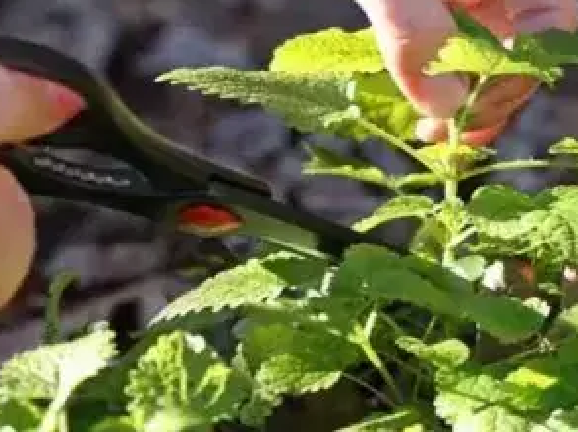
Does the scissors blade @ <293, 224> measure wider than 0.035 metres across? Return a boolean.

false

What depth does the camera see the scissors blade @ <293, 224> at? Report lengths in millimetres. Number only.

1050

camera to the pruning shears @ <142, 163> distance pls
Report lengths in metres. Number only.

1.044

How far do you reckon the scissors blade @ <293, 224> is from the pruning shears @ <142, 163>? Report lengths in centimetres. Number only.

5.8

